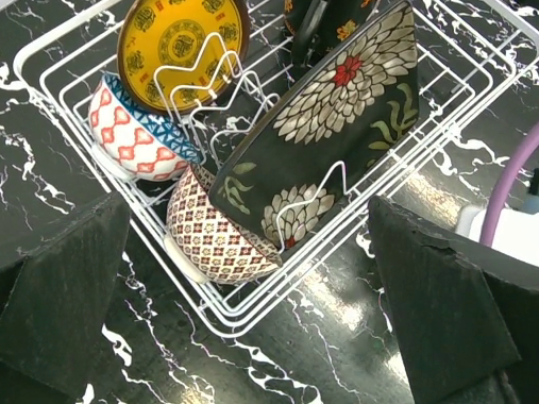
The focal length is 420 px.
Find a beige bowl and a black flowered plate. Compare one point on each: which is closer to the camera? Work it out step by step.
Beige bowl: pixel (221, 252), depth ≈ 30.3 cm
Black flowered plate: pixel (351, 108), depth ≈ 35.7 cm
Compare the depths: 30.3 < 35.7
Answer: beige bowl
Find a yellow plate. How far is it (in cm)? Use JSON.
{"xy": [190, 4], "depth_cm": 40.4}
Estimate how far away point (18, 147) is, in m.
0.453
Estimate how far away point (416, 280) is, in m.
0.107
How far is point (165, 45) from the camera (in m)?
0.409
